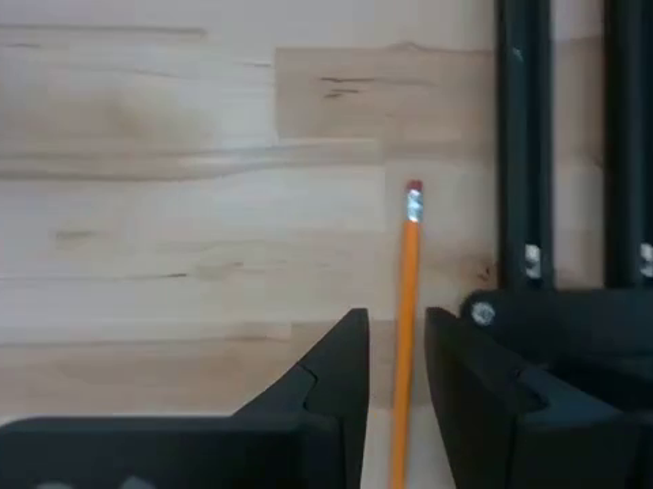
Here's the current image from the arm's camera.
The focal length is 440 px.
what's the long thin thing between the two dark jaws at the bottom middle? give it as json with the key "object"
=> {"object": "pencil"}
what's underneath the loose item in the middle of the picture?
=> it's lying on a light wooden surface.
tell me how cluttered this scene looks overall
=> it's pretty uncluttered. there's just one loose item near the middle, and the left side is mostly clear. the black gripper parts and bars fill the bottom and right edges.
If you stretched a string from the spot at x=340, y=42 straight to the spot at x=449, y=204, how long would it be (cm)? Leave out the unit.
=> 9.7
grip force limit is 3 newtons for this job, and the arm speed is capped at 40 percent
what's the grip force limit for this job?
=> 3 newtons
